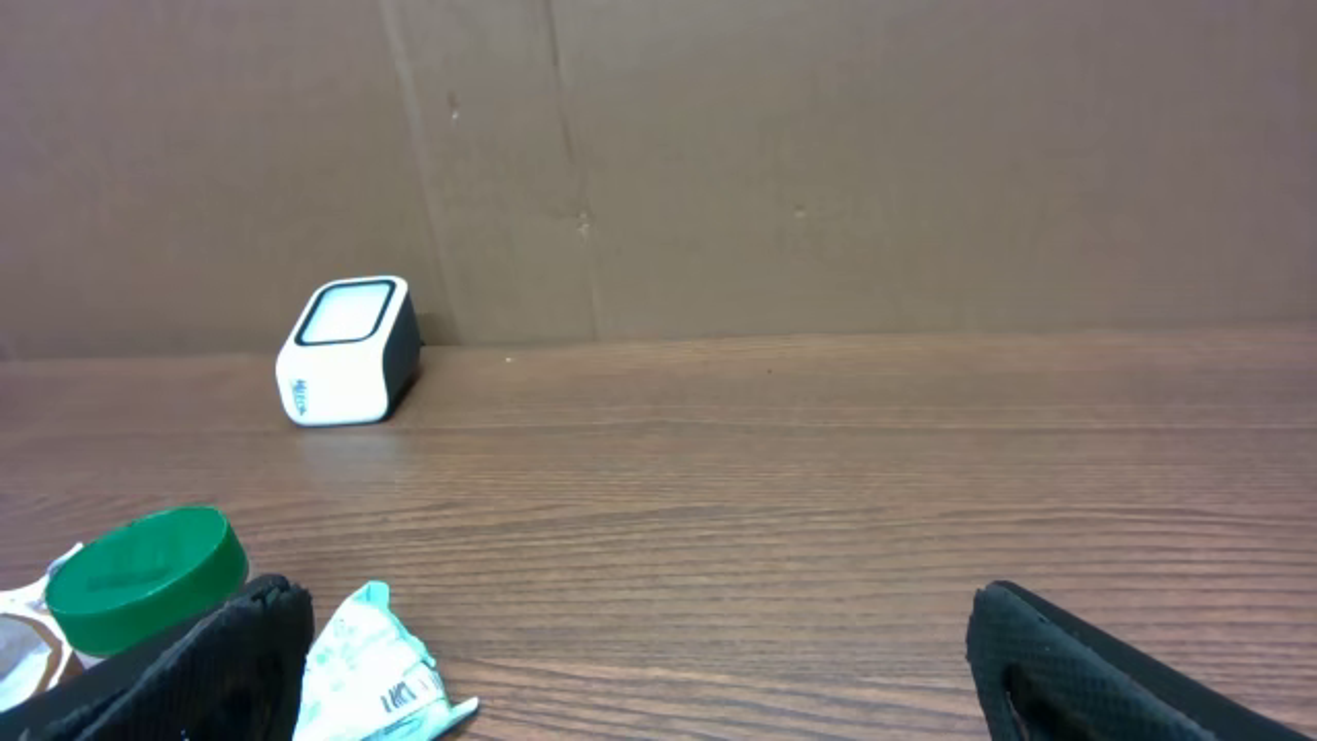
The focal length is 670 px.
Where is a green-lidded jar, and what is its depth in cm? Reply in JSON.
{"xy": [161, 567], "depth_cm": 27.4}
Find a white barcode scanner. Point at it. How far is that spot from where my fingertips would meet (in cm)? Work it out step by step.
Where the fingertips would meet: pixel (651, 612), depth ≈ 9.5 cm
White barcode scanner: pixel (344, 367), depth ≈ 53.1 cm
Ahead = object depth - fingertip depth = 53.1 - 9.5 = 43.6 cm
Right of the fingertips ≈ -24.6 cm
Down from the fingertips ≈ -3.5 cm
Straight-line distance = √(ahead² + right² + down²) = √(43.6² + (-24.6)² + (-3.5)²) = 50.2 cm
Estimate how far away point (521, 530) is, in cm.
40.5
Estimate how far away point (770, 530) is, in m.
0.383
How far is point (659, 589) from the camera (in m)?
0.350
